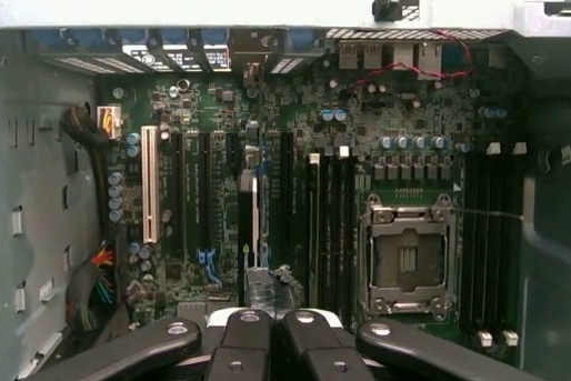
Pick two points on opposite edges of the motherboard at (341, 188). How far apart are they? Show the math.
Real span ~ 30.8 cm
Opposite edges: (108, 187), (510, 190)
Span in pixels = sqrt((510 - 108)**2 + (190 - 187)**2) = 402 px
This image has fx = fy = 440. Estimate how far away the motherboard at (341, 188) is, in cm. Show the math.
Depth = focal length * real span / span in pixels = 440 * 30.8 / 402 = 33.7 cm
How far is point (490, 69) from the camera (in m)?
0.33
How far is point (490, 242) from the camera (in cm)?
34.1
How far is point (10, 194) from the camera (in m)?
0.21
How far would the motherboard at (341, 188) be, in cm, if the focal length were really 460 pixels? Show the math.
Depth = focal length * real span / span in pixels = 460 * 30.8 / 402 = 35.2 cm
